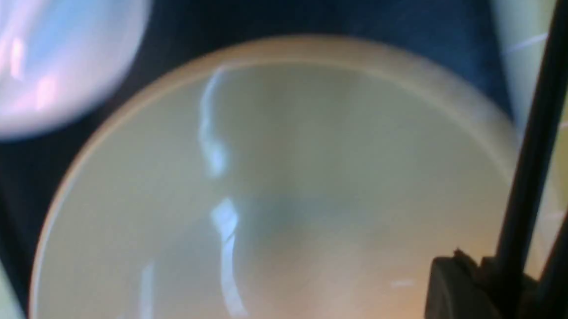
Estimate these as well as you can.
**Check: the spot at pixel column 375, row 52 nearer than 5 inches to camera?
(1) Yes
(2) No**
(2) No

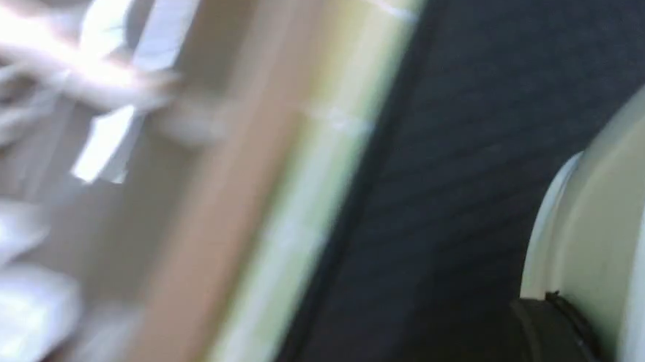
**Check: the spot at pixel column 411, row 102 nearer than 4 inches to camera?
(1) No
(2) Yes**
(1) No

